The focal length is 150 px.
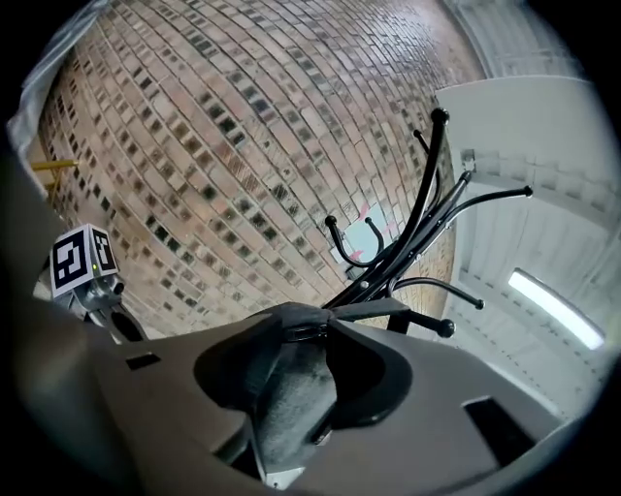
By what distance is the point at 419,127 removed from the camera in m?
0.51

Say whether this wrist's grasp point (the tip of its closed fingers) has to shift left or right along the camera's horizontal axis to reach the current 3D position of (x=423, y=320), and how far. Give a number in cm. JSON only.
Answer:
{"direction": "right", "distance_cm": 14.5}

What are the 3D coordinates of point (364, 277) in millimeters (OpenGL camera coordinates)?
(89, -51, -217)

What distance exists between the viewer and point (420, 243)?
0.21 meters

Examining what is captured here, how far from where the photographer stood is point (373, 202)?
0.60 m

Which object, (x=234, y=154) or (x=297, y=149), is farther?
(x=297, y=149)

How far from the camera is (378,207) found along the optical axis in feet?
2.02

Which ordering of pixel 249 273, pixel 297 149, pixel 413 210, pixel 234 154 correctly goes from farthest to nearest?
1. pixel 249 273
2. pixel 297 149
3. pixel 234 154
4. pixel 413 210

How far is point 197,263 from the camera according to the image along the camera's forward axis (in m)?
0.47

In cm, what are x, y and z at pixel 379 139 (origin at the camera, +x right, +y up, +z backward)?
(30.1, 44.1, -49.3)

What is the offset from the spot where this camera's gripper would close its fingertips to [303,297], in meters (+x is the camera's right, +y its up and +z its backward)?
(-0.016, -0.203, -0.576)

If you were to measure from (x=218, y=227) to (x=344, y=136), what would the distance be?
560 mm

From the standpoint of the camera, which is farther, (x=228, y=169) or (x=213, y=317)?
(x=213, y=317)

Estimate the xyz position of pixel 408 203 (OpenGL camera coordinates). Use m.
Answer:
(0.526, 0.218, -0.662)

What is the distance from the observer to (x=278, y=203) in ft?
1.60

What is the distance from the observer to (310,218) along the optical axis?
543mm

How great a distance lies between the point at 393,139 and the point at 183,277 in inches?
41.72

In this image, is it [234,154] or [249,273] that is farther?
[249,273]

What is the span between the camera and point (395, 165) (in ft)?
1.83

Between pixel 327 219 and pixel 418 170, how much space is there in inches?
29.17

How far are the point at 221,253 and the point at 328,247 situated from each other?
0.42m

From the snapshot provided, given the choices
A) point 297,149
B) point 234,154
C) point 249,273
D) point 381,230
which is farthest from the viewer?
point 381,230

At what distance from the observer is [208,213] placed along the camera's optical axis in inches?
16.72

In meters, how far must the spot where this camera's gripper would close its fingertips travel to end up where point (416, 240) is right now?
0.23

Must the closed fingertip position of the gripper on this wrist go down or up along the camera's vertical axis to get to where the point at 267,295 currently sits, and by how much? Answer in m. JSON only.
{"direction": "down", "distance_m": 0.174}

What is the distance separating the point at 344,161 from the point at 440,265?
130.5 centimetres

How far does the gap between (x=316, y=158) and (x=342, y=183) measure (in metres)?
0.13
